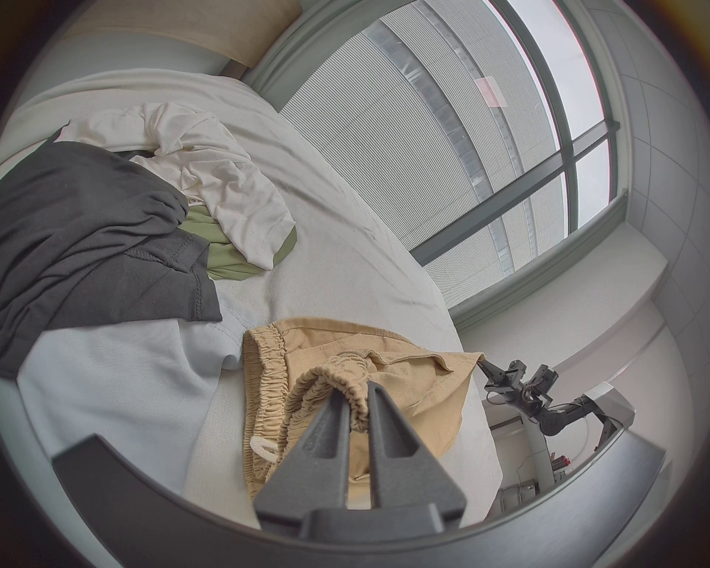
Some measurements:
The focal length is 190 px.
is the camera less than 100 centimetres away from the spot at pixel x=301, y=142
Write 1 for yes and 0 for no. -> 1
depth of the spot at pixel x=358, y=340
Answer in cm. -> 29.5 centimetres
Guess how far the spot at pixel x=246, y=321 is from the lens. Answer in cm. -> 17.2 centimetres
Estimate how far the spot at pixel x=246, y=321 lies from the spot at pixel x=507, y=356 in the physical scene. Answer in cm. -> 214.2 centimetres
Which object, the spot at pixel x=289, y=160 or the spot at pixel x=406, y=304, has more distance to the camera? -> the spot at pixel x=406, y=304
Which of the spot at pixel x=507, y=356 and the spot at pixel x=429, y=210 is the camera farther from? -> the spot at pixel x=507, y=356
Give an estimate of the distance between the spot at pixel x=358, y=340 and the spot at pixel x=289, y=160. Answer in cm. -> 50.7 centimetres
